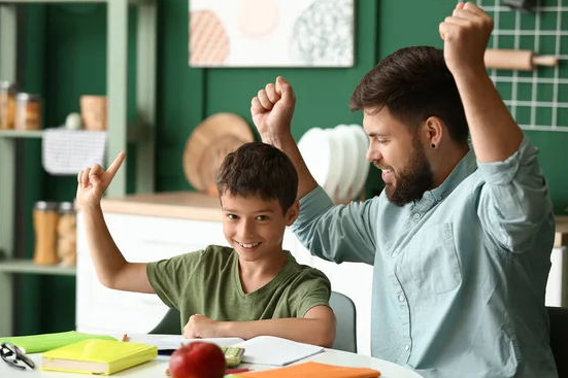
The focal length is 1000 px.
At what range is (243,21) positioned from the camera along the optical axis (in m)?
3.76

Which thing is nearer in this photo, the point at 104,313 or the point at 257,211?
the point at 257,211

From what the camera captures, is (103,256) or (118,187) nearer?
(103,256)

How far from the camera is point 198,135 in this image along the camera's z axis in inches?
152

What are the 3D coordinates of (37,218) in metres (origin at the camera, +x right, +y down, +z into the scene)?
(-0.96, 0.12, 3.88)

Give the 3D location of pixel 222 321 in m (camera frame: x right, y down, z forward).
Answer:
(-0.11, 0.24, 1.83)

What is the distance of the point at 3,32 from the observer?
4128mm

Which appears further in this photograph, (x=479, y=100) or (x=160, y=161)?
(x=160, y=161)

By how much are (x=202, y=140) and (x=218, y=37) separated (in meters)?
0.40

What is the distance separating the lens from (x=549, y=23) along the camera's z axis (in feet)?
10.5

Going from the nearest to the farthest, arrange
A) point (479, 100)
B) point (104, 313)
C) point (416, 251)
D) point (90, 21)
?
point (479, 100) < point (416, 251) < point (104, 313) < point (90, 21)

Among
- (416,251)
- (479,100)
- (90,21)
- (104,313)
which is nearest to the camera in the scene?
(479,100)

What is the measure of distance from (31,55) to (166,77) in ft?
2.11

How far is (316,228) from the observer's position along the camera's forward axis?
2.16 m

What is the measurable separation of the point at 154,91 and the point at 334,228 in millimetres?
2004

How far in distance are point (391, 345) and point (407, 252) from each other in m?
0.19

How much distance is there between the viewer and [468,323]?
68.8 inches

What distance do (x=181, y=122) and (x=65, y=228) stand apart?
2.04 ft

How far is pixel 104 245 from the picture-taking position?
6.73ft

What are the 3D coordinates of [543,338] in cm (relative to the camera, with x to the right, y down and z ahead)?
(46, 27, 178)

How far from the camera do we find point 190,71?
396cm

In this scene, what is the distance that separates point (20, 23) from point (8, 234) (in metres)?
0.88

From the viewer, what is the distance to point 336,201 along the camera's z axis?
3.24 m
